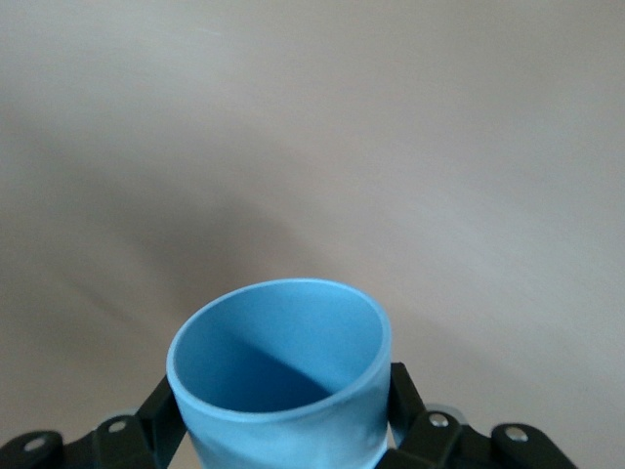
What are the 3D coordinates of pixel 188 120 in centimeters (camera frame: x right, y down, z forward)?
(-10.2, -9.3, 30.4)

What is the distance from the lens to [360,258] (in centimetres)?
30.7

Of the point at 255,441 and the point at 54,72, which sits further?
the point at 54,72

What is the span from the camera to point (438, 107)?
0.288 m

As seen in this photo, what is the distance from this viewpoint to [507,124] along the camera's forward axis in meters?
0.286

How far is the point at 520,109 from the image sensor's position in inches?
11.18

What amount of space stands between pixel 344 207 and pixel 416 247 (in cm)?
6.6

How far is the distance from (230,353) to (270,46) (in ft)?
0.778

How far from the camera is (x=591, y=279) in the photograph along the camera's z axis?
0.296 metres

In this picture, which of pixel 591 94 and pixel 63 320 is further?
pixel 63 320

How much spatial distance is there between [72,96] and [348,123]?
0.747ft

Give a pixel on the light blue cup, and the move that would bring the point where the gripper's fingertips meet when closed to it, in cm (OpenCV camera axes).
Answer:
[284,375], offset (-0.3, 0.6, 1.3)

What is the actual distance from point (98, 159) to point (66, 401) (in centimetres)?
22.2

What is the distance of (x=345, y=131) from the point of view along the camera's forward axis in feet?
0.970

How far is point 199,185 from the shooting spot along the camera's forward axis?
310 mm

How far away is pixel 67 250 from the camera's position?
1.067ft

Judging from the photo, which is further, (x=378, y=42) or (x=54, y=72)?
(x=54, y=72)

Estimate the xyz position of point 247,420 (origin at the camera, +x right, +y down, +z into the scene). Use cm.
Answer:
(-1.9, 5.1, 10.3)
